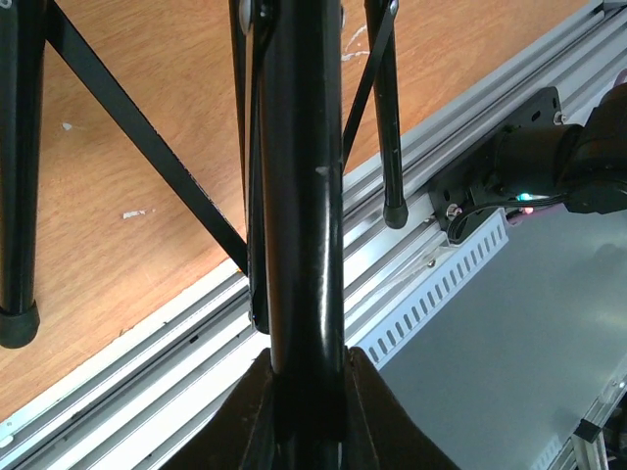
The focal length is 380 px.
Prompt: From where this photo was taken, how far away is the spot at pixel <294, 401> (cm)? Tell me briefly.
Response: I'd say 7.7cm.

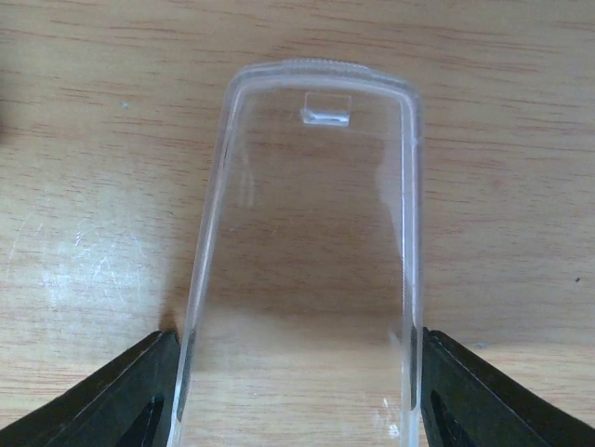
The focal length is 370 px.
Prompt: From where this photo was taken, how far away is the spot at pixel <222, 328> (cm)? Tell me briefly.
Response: I'd say 9.5cm.

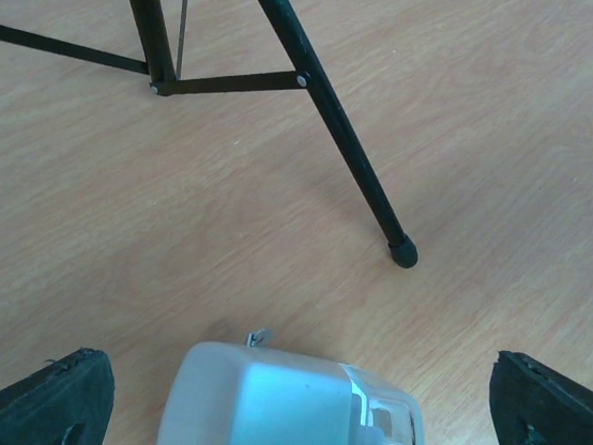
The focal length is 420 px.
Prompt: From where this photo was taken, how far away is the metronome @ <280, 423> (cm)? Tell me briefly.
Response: I'd say 8.4cm.

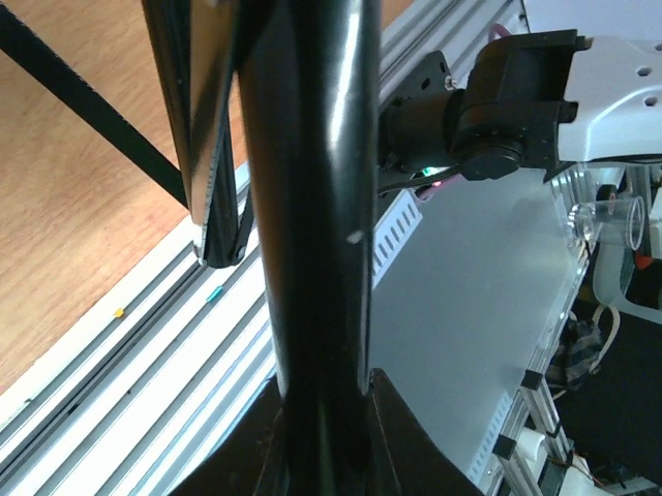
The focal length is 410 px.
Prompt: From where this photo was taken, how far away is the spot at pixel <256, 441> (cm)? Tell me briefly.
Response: I'd say 6.3cm.

